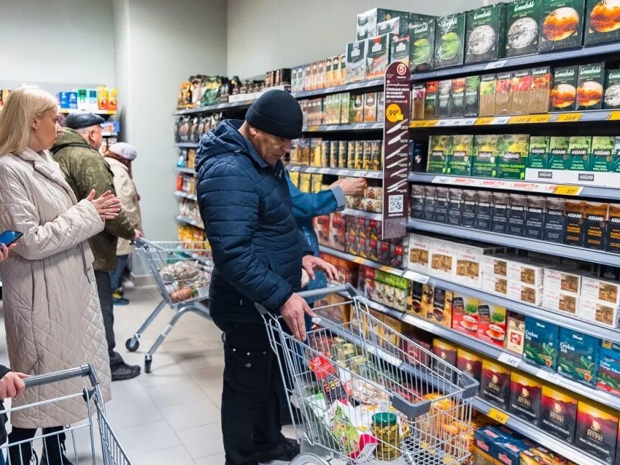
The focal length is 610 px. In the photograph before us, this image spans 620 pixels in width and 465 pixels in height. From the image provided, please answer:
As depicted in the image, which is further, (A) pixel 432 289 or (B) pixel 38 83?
(B) pixel 38 83

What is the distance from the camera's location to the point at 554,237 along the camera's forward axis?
9.10 ft

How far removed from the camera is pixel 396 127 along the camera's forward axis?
10.8 feet

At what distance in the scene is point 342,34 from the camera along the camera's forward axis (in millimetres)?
5088

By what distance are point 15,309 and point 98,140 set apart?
251cm

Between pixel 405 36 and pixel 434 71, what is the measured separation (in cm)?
30

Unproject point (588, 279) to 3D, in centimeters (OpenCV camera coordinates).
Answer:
(116, 20, 265)

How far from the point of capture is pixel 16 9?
7038 mm

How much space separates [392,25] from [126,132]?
466 centimetres

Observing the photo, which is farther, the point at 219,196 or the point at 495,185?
the point at 495,185

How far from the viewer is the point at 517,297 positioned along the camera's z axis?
295cm

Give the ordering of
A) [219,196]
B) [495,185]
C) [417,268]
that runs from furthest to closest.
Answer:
[417,268], [495,185], [219,196]

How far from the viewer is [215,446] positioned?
3.48m

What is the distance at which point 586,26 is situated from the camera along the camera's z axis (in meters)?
2.56

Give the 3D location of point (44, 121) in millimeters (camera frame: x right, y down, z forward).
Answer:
(-1147, -479, 2562)

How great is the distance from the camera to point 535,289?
286 centimetres

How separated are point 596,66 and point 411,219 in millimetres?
1250

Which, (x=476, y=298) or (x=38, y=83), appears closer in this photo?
(x=476, y=298)

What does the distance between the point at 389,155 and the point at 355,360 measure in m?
1.11

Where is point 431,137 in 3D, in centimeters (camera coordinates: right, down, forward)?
(66, -52, 338)

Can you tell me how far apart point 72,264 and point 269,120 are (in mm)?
1082

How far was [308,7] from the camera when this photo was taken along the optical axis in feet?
18.3

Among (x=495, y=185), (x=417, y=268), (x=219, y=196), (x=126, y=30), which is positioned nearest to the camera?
(x=219, y=196)
